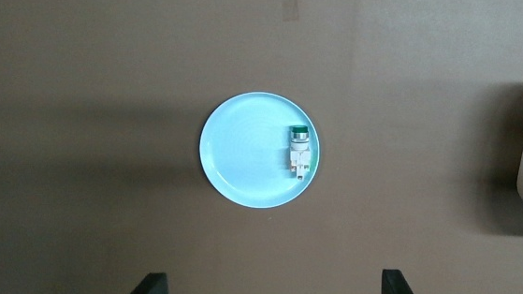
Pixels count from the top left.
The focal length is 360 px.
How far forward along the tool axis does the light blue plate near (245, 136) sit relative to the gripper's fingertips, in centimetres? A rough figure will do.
Estimated 41 cm.

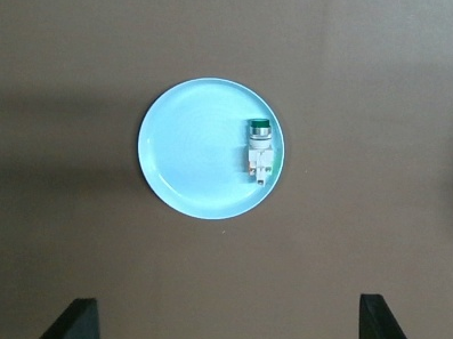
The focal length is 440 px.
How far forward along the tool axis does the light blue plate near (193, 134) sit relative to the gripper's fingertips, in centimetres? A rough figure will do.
Estimated 41 cm.

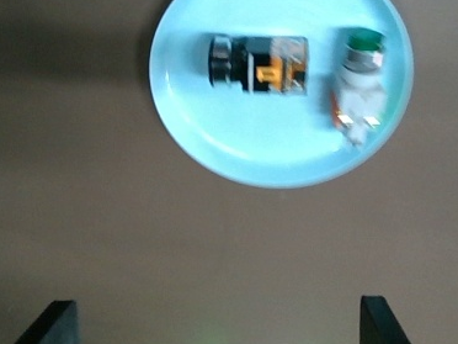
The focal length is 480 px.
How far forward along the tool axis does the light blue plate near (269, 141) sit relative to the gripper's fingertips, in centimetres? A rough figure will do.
Estimated 22 cm.

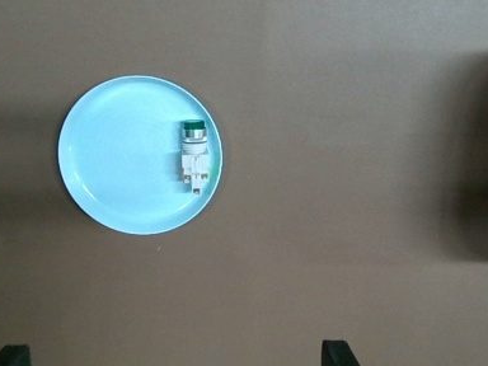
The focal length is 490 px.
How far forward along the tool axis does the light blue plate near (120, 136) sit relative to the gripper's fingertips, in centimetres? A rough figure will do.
Estimated 41 cm.

